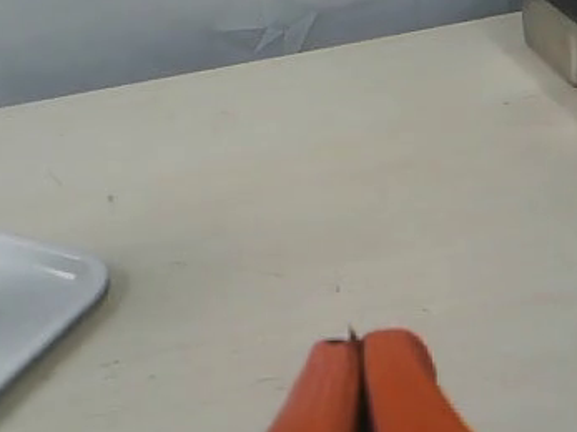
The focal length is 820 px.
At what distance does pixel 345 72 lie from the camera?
2.091 feet

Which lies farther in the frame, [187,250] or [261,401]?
[187,250]

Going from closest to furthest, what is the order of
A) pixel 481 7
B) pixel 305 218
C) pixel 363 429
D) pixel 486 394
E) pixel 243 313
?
1. pixel 363 429
2. pixel 486 394
3. pixel 243 313
4. pixel 305 218
5. pixel 481 7

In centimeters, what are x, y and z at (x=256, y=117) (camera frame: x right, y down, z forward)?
(-2.3, -7.2, 59.6)

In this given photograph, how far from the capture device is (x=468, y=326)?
38.4 cm

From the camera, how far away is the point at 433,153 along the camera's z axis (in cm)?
51.7

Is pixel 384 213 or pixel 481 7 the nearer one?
pixel 384 213

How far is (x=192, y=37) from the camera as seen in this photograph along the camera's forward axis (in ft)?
2.350

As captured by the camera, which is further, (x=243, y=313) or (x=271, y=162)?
(x=271, y=162)

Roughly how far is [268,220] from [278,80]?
7.58 inches

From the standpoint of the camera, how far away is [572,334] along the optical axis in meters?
0.369

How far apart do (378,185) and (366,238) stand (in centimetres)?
5.4

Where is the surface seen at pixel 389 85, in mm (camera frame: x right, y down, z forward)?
(76, -98, 606)

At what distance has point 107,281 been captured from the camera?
0.456 metres

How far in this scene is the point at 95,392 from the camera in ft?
1.286

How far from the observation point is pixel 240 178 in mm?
530

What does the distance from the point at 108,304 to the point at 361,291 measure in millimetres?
134

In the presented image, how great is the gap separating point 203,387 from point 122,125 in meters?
0.292

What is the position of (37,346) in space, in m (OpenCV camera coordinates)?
(-0.121, 0.063, 0.417)

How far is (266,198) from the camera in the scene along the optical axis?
50.5 cm

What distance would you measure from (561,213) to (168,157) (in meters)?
0.266

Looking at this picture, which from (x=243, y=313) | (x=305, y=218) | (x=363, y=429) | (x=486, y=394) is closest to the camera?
(x=363, y=429)

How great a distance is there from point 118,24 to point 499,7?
1.099 feet
